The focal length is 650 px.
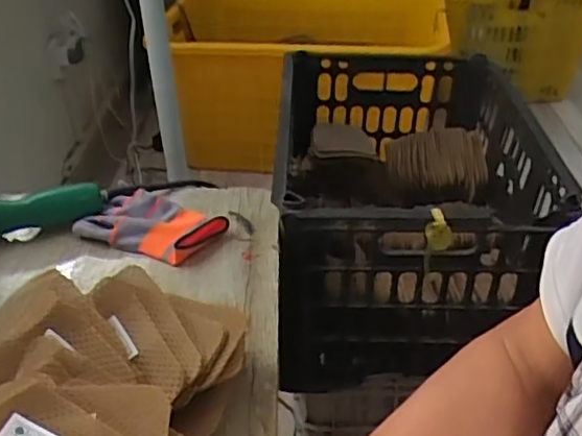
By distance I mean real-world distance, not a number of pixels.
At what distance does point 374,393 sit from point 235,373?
0.430 m

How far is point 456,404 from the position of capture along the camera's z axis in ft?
1.236

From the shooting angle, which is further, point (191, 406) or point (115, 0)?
point (115, 0)

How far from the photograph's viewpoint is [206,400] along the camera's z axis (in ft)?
1.535

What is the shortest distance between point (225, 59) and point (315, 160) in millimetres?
509

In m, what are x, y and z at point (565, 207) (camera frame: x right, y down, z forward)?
(0.279, -0.011, 0.662)

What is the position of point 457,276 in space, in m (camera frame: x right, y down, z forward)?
(0.183, 0.065, 0.716)

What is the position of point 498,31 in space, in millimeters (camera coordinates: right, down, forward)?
(622, -558, 1947)

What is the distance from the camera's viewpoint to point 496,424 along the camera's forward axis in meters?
0.369

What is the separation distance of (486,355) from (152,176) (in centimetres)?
155.9

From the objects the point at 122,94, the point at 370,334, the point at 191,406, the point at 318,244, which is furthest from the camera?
the point at 122,94

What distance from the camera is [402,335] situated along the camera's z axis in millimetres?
757

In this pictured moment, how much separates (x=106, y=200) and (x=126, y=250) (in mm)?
85

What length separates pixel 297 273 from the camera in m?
0.702

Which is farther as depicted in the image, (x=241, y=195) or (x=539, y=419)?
(x=241, y=195)

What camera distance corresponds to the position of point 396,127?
1081 mm

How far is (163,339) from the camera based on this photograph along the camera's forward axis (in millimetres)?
492

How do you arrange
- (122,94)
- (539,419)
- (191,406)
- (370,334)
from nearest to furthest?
(539,419)
(191,406)
(370,334)
(122,94)

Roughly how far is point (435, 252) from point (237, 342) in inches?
11.45

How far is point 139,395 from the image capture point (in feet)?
1.430

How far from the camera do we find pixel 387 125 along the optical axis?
42.27 inches

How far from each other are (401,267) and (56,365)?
38.2 cm
